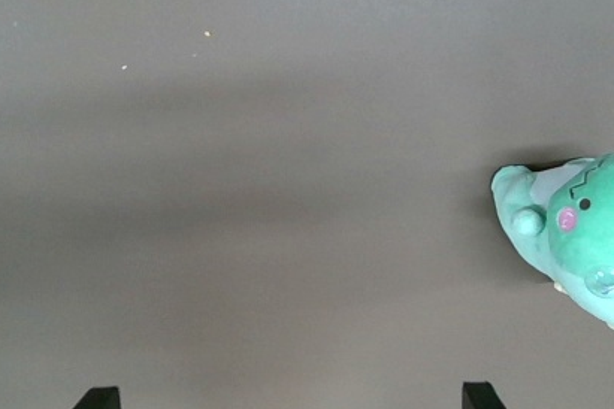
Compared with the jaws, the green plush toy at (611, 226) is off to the right.
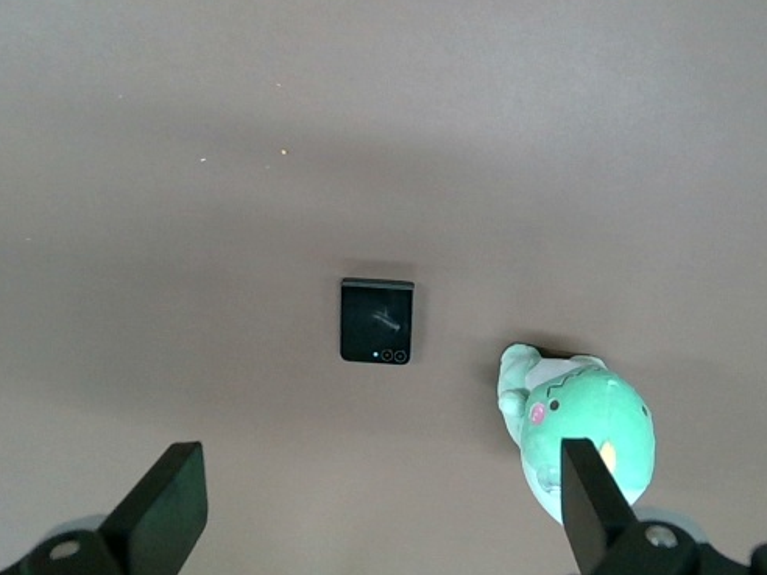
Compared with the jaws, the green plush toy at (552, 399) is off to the right.
